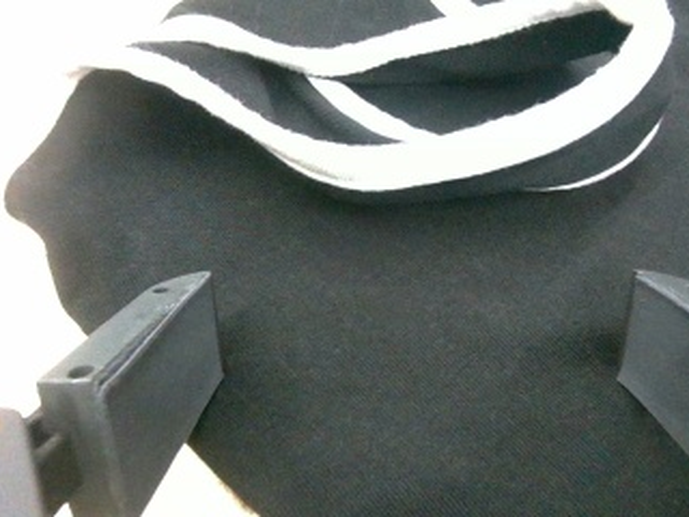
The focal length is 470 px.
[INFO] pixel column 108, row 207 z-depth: 12 centimeters
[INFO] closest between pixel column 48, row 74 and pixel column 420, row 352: pixel column 420, row 352
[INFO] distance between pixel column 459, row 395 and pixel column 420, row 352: 1 centimeter
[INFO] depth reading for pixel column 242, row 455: 9 centimeters
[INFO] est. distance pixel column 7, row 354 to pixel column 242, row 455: 6 centimeters
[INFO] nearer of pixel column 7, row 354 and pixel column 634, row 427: pixel column 634, row 427
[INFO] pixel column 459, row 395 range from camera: 9 centimeters
